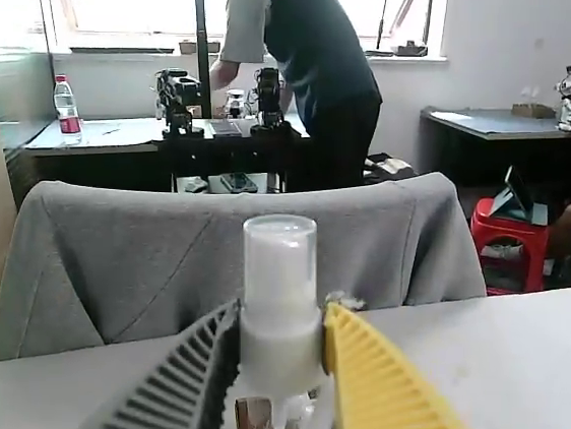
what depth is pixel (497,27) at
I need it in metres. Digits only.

2.09

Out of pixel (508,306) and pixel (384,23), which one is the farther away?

pixel (384,23)

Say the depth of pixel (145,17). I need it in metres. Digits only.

1.94

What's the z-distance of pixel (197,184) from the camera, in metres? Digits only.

1.36

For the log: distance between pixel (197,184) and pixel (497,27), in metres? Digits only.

1.62

